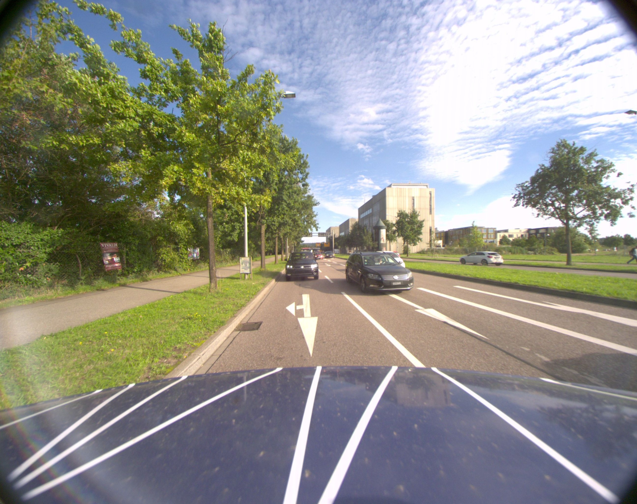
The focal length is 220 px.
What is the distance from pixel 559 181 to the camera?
17730 mm

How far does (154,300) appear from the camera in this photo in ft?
25.0

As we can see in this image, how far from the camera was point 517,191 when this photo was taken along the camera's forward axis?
21.0 m

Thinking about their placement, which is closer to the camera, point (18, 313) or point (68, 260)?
point (18, 313)

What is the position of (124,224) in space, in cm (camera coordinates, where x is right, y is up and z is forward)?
(-906, 138, 1038)

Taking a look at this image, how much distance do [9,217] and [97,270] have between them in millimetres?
2791

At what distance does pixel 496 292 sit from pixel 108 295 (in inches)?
558

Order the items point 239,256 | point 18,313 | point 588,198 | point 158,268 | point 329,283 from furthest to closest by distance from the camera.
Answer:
point 239,256 → point 588,198 → point 158,268 → point 329,283 → point 18,313

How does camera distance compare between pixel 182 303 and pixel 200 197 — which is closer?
pixel 200 197

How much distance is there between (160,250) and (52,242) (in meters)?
5.41

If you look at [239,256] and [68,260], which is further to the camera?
[239,256]

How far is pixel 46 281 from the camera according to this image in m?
7.08

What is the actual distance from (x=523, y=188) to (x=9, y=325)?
3016 cm

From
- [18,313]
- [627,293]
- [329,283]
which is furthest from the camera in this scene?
[329,283]

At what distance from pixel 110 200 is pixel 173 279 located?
5.67 meters

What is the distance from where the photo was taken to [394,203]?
257 feet

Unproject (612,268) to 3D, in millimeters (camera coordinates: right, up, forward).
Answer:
(23346, -1088, 17845)

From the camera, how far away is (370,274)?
28.7 feet

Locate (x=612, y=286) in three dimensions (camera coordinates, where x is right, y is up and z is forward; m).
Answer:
(10.20, -1.12, 7.80)

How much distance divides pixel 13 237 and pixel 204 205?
5.11 m

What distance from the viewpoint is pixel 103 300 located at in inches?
296

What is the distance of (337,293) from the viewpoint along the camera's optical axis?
899 centimetres

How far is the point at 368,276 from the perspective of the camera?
8.81 meters
